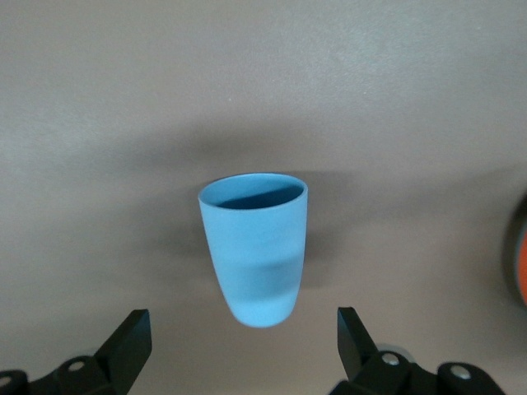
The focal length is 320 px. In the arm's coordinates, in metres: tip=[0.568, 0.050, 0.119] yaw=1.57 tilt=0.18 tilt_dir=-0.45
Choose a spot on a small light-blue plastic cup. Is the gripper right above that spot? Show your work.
Small light-blue plastic cup: pixel (255, 211)
Spot straight below the gripper: (255, 263)
Offset right in the image ≈ 0.001 m
Offset up in the image ≈ 0.038 m
Image right, in the arm's axes = (cos(yaw), sin(yaw)) = (cos(1.57), sin(1.57)) = (0.001, 1.000)
Image up, in the arm's axes = (-sin(yaw), cos(yaw)) = (-1.000, 0.001)
Move = offset right · image right + offset up · image up = 0.001 · (0.001, 1.000) + 0.038 · (-1.000, 0.001) = (-0.038, 0.001) m
New position = tip + move = (0.568, 0.050) + (-0.038, 0.001) = (0.530, 0.051) m
Distance to move = √((-0.038)² + 0.001²) = 0.038 m
Lined up (within 0.02 m)? 0.038 ≥ 0.02, so no
